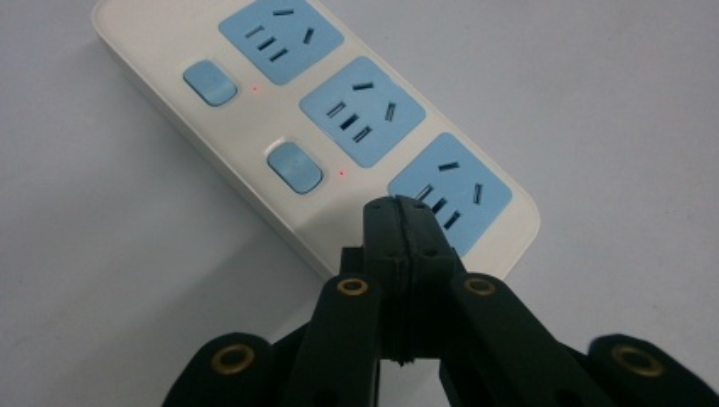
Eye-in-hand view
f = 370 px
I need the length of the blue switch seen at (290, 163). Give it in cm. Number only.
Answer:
1.9
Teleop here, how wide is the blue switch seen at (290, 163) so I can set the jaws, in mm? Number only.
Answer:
11
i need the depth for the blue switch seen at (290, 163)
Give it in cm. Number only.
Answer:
12.2
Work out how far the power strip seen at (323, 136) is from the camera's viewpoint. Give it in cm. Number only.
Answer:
12.6
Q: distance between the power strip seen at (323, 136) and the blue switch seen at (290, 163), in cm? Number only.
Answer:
1.5
